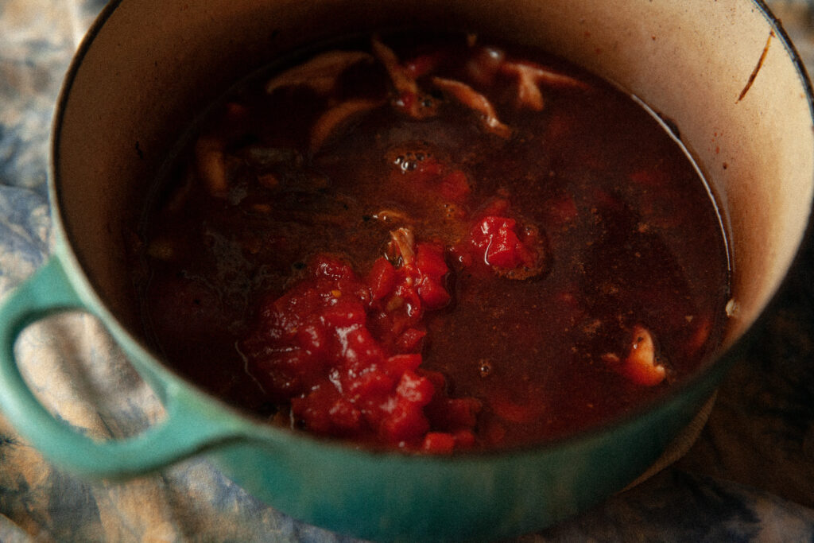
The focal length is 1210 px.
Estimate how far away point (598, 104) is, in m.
0.526
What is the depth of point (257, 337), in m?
0.438
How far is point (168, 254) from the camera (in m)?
0.465
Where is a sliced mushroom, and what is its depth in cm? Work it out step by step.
Pixel: (318, 71)
Edges: (265, 89), (370, 55)
Span in pixels = √((370 - 265)² + (89 - 55)²) = 110 px
Real span ≈ 4.8 cm
Distance from the camera = focal length × real span / span in pixels = 1210 × 4.8 / 110 = 52.8 cm
